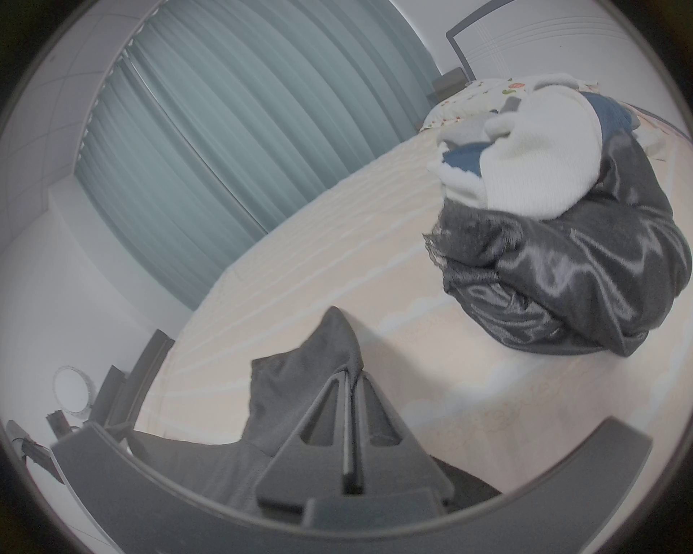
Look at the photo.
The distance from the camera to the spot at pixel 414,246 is 211 mm.
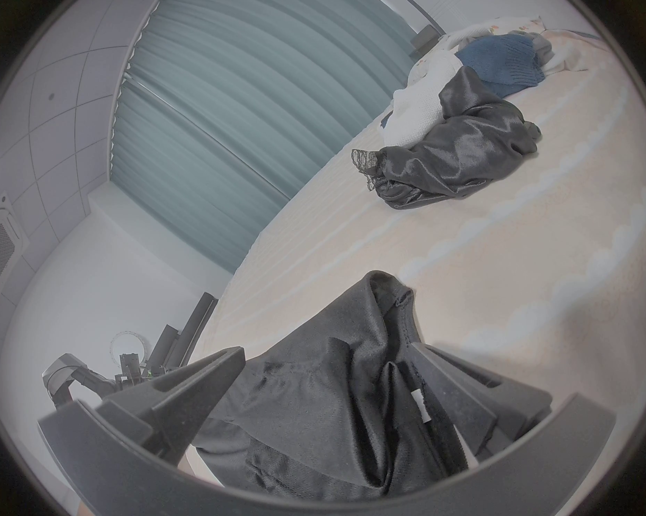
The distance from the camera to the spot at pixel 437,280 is 119 mm.
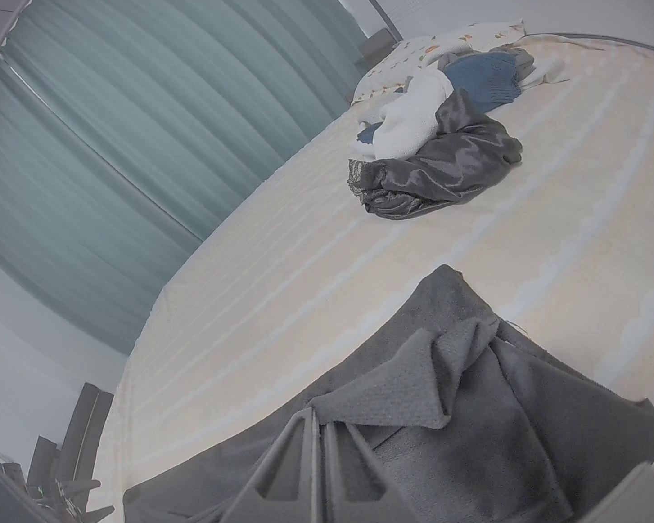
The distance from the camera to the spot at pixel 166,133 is 1125 mm.
